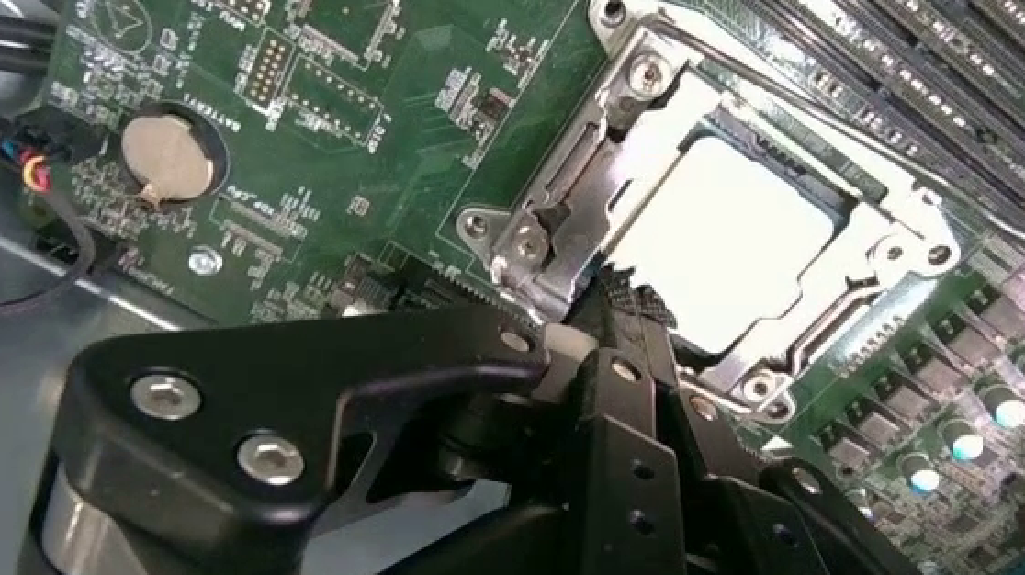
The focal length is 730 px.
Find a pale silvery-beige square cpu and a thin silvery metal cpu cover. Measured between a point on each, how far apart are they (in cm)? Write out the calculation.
Pale silvery-beige square cpu: pixel (728, 237), depth: about 16.3 cm
Thin silvery metal cpu cover: pixel (592, 162), depth: about 15.8 cm
Offset across the image: about 3.4 cm
Depth offset = 16.3 - 15.8 = 0.5 cm
Straight-line distance = sqrt(offset across the image^2 + depth offset^2) = sqrt(3.4^2 + 0.5^2) = 3.4 cm
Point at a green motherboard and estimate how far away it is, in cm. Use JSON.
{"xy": [351, 90], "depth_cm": 15.7}
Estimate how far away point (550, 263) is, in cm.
17.0
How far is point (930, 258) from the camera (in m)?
0.17
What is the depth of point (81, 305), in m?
0.17
